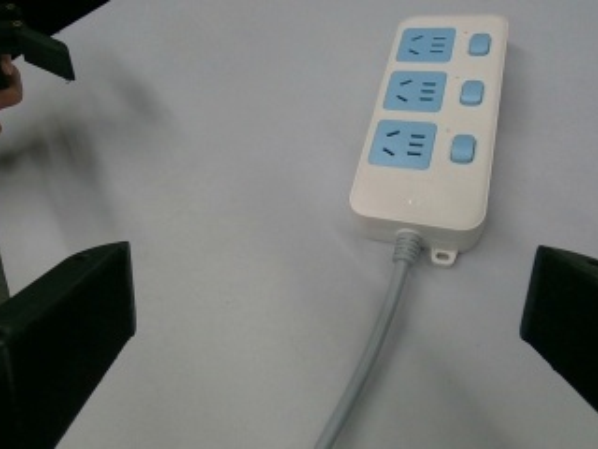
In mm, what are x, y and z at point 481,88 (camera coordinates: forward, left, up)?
(241, -107, 80)

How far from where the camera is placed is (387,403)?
0.199 meters

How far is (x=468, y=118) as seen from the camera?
23.5 centimetres

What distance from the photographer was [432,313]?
0.215 m

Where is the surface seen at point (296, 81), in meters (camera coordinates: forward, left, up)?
(0.326, 0.003, 0.115)

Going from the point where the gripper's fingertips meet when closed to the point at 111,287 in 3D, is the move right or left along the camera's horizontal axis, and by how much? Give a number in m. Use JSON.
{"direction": "left", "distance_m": 0.043}

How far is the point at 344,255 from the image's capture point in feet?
0.797

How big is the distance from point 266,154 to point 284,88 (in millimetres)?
66

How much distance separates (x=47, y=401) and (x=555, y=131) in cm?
28.5

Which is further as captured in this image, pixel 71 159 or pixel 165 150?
pixel 71 159

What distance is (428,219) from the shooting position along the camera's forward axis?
21.0 centimetres

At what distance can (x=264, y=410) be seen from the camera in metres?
0.211

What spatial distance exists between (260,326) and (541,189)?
178mm

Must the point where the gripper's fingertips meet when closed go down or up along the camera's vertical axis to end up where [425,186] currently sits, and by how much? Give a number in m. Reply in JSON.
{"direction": "up", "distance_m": 0.027}

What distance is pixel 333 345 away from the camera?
219 millimetres

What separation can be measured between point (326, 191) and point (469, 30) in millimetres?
141

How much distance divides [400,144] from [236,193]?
0.116 m

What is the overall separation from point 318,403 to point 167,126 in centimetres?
24.8

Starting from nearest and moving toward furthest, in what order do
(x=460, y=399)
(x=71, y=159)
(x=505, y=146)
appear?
(x=460, y=399)
(x=505, y=146)
(x=71, y=159)

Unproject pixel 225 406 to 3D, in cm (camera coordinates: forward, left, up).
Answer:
(21.6, 4.0, -9.8)

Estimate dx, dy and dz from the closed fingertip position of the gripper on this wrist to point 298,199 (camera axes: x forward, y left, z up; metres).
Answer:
(0.158, 0.006, 0.023)

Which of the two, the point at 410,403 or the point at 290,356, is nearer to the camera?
the point at 410,403

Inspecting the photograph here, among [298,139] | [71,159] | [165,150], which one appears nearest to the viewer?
[298,139]

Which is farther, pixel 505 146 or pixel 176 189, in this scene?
pixel 176 189

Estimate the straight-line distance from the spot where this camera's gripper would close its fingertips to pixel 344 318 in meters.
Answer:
0.122

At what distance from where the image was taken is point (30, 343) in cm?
5.9

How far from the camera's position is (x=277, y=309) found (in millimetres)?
236
